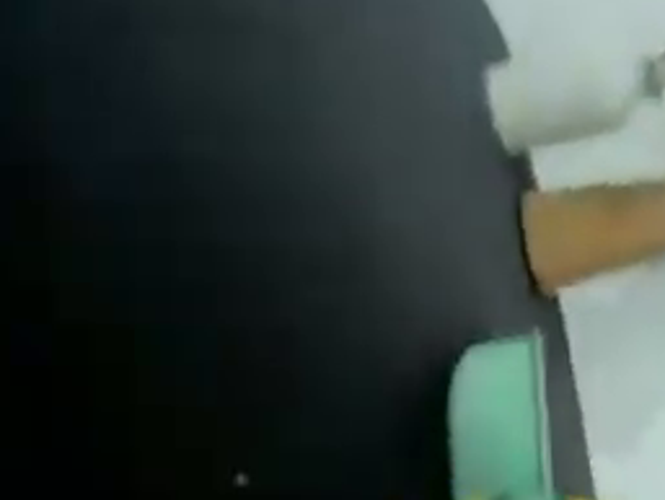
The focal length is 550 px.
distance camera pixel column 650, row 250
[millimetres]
It's roughly 367 millimetres from the lens.
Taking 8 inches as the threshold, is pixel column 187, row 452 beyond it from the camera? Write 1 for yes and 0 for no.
0
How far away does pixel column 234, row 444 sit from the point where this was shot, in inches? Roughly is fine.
Its depth is about 4 inches.
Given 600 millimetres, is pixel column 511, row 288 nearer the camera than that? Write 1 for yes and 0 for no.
1
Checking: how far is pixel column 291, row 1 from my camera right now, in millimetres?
That's 157 millimetres.
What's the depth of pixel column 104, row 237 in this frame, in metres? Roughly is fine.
Somewhere near 0.09 metres.
